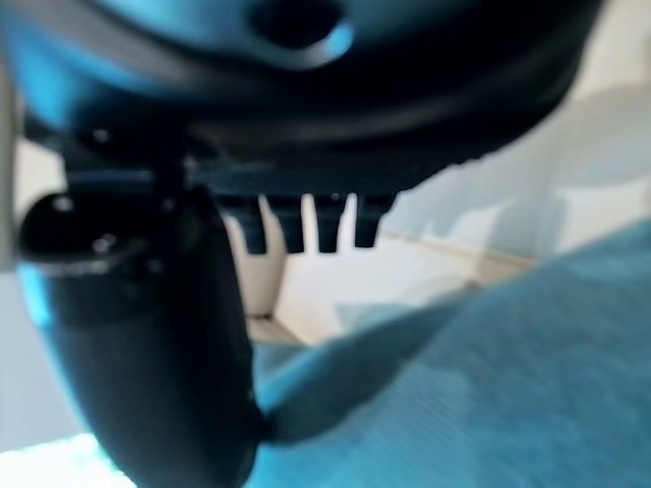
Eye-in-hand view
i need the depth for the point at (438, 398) 9.5 cm
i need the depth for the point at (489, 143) 6.0 cm
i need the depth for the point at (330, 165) 6.8 cm
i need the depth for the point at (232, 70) 4.8 cm
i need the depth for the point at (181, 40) 4.6 cm
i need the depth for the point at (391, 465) 9.2 cm
